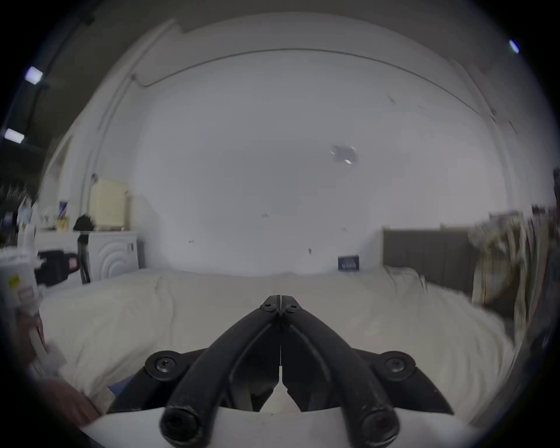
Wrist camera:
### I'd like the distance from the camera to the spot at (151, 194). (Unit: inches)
roughly 50.4 in

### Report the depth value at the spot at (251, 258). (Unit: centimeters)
roughly 123.2 cm

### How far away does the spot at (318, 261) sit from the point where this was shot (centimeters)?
roughly 122.5 cm

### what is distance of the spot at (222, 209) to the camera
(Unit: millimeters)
roughly 1259 mm

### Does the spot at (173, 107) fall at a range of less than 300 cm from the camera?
yes

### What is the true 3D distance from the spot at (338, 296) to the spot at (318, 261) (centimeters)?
roughly 51.9 cm

